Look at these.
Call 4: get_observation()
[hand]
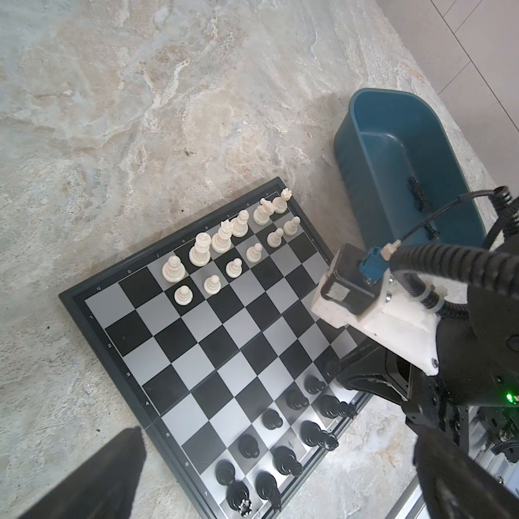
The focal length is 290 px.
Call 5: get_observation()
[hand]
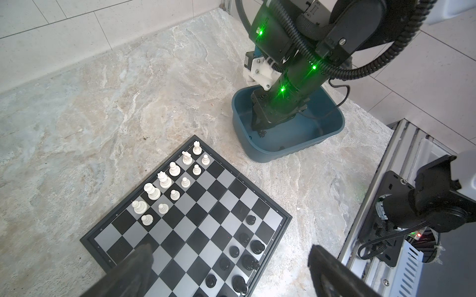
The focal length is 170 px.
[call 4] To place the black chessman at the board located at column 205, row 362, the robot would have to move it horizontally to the left in the image.
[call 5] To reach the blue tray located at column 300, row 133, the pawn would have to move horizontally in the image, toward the right.
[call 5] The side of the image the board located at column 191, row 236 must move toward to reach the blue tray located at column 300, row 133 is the right.
